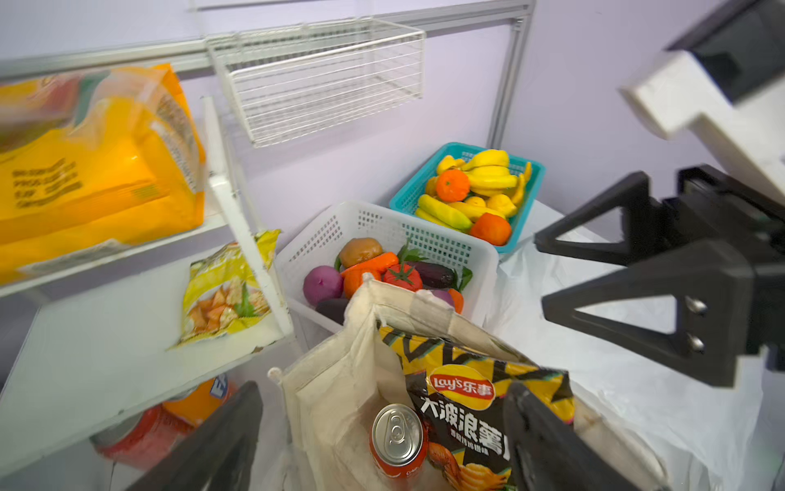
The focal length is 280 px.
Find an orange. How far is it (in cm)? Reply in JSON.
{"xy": [492, 229], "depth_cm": 52.1}
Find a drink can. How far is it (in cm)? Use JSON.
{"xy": [399, 438], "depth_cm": 29.3}
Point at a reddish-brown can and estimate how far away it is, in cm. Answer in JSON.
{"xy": [140, 440], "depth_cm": 31.1}
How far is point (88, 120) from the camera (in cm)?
16.4
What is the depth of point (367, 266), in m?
0.544
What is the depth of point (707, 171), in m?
0.166
